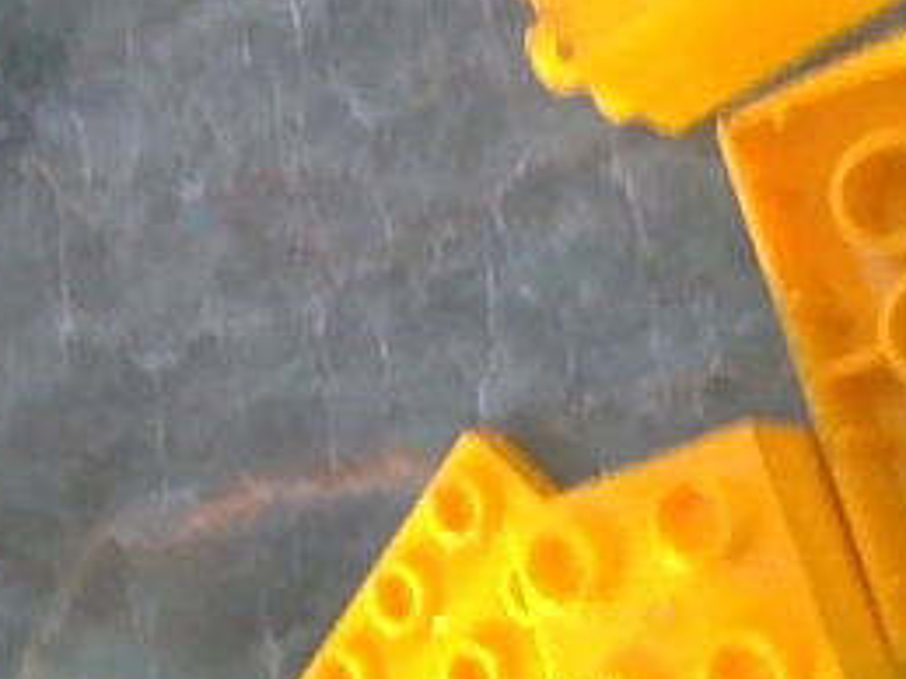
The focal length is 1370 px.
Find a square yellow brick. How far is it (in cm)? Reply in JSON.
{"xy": [711, 638], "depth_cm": 13.7}
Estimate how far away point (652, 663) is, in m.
0.140
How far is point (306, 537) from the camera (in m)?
0.220
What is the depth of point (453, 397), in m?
0.207
